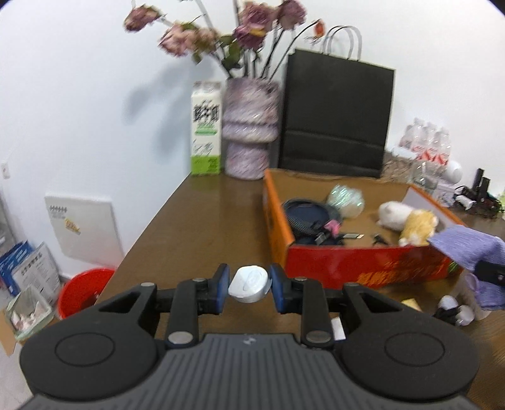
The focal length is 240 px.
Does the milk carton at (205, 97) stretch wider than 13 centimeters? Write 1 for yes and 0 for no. 0
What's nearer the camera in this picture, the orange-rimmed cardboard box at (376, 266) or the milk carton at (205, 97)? the orange-rimmed cardboard box
